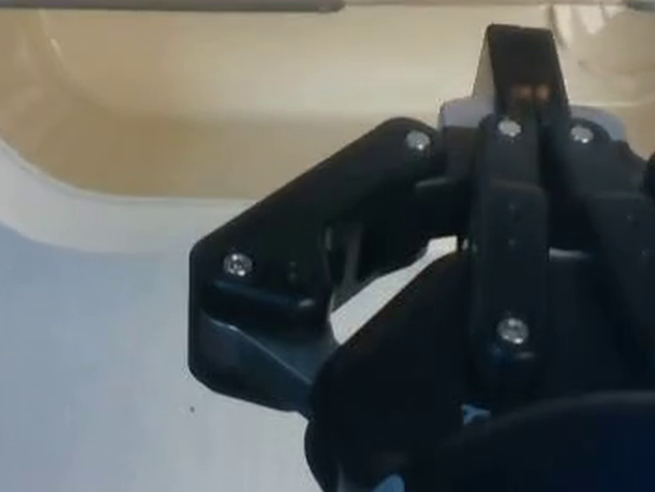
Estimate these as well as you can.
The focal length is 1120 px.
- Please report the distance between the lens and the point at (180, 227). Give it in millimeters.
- ~383 millimeters
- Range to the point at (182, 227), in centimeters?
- ~38.3 centimeters
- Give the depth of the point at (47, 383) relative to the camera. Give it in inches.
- ~21.8 inches
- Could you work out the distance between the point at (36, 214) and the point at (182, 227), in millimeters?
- ~48 millimeters
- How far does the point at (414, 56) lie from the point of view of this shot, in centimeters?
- ~50.6 centimeters
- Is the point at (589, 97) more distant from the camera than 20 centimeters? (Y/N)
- Y
